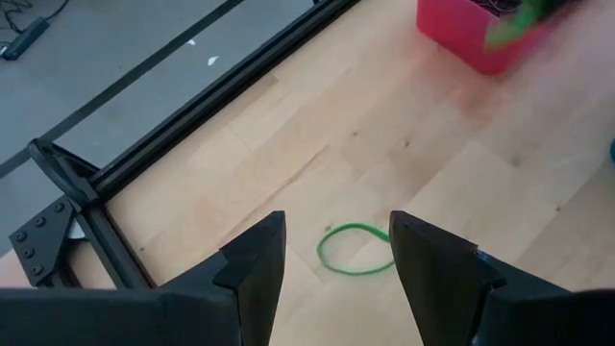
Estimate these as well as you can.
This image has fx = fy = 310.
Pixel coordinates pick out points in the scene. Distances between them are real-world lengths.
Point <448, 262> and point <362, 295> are twenty centimetres apart.
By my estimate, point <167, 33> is one hundred fifty-eight centimetres from the camera.
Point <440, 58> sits thirty-three centimetres from the camera.
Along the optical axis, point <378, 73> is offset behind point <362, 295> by eight centimetres.
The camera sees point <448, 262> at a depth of seven centimetres.
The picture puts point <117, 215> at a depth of thirty-one centimetres.
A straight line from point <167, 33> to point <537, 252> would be one hundred eighty centimetres long.
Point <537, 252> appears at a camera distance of twenty-six centimetres.
